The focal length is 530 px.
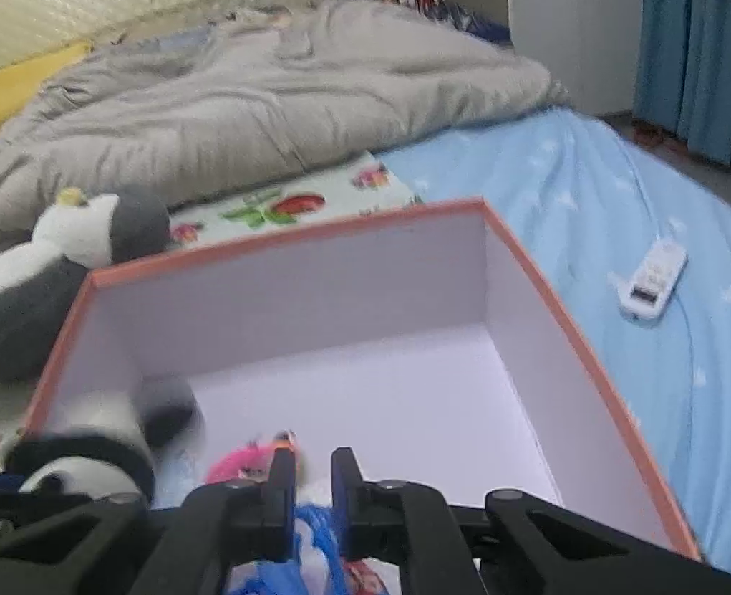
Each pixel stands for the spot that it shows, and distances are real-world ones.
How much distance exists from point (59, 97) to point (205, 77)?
312mm

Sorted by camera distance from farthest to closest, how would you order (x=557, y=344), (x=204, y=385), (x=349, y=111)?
(x=349, y=111) → (x=204, y=385) → (x=557, y=344)

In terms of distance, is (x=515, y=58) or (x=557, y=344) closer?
(x=557, y=344)

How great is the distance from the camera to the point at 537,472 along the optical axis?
1.068ft

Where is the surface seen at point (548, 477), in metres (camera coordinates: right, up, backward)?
(0.122, -0.115, -0.320)

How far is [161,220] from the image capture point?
534 millimetres

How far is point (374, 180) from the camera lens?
0.678 metres

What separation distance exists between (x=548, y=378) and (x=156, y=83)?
935 mm

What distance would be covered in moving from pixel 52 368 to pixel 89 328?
0.063 m

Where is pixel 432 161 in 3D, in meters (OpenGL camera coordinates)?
(0.093, 0.184, -0.704)

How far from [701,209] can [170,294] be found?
24.27 inches

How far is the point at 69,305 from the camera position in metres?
0.448

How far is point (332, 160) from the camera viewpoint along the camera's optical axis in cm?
72.0

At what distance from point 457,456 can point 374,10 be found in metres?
1.097

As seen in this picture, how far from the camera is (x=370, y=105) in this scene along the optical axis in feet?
2.453

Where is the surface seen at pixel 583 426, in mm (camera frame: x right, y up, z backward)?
(118, -67, -262)

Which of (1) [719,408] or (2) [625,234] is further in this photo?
(2) [625,234]

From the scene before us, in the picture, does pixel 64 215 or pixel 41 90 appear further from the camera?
pixel 41 90

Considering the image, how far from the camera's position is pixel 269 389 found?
0.413 m

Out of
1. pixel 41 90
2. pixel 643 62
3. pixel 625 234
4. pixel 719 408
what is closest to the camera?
pixel 719 408

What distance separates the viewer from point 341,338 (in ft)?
1.422

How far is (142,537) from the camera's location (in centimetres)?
7.8

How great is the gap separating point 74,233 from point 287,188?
0.978ft
